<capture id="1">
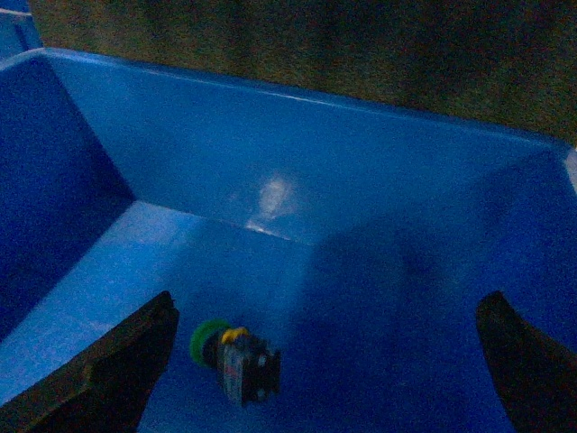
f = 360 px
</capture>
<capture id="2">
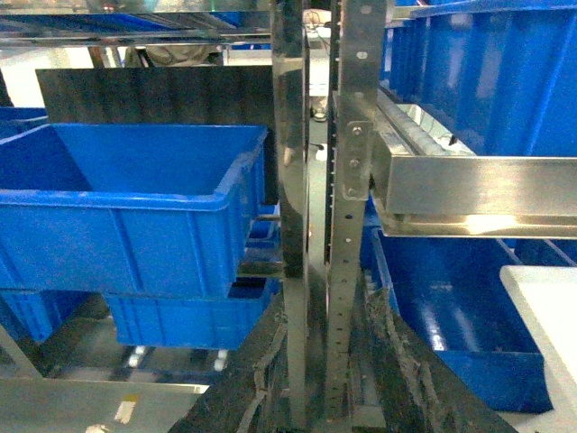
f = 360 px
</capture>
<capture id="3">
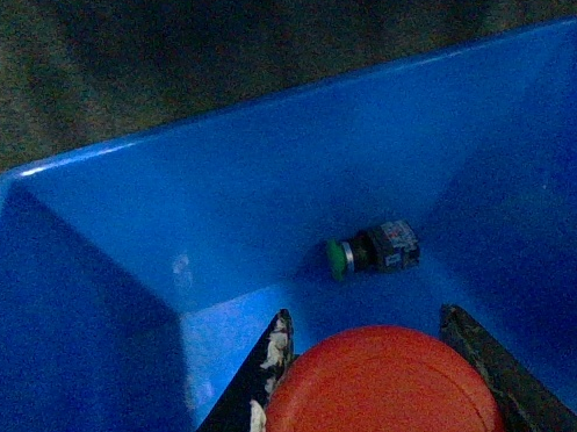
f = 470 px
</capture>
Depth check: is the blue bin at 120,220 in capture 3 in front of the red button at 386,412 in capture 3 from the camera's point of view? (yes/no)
No.
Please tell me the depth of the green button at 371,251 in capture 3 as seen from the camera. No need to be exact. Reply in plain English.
About 38 centimeters.
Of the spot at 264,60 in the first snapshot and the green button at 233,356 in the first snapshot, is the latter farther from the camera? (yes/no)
No.
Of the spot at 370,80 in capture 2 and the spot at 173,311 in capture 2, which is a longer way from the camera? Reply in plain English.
That's the spot at 173,311 in capture 2.
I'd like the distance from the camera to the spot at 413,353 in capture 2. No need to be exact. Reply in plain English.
Its depth is about 8 centimeters.
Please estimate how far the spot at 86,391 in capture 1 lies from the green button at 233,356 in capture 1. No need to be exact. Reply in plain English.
Roughly 18 centimeters in a straight line.
